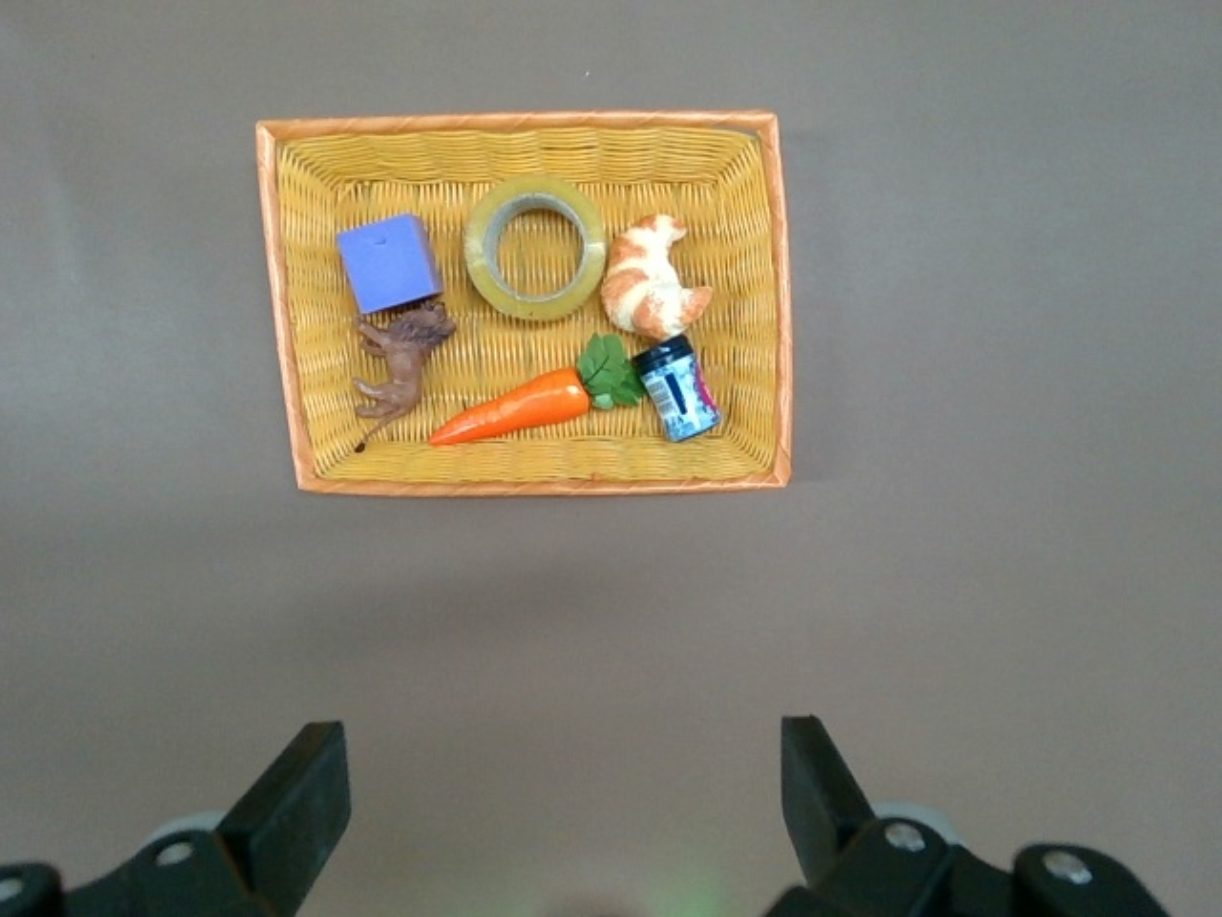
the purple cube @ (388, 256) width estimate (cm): 6
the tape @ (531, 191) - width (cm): 11
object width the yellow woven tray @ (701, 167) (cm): 39
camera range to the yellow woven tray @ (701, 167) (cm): 59
